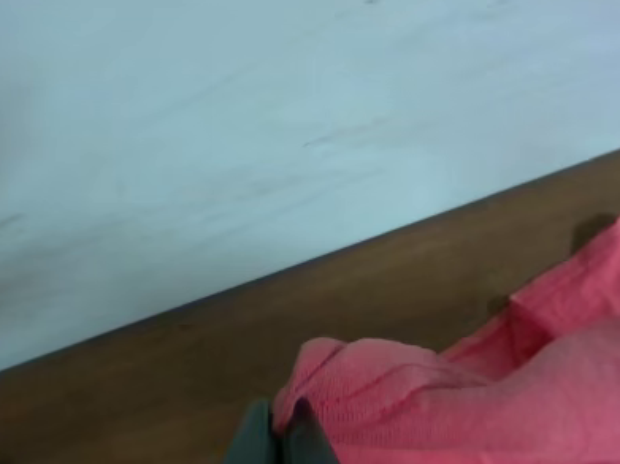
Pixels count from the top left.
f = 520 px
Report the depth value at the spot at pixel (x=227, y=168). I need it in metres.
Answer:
around 0.286 m
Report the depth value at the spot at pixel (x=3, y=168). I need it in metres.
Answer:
around 0.229 m
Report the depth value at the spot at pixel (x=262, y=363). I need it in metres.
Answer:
around 0.384 m
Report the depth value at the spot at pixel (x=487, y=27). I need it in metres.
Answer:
around 0.262 m
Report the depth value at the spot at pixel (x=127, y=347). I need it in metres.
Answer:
around 0.400 m
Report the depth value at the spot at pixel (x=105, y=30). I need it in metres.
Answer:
around 0.191 m
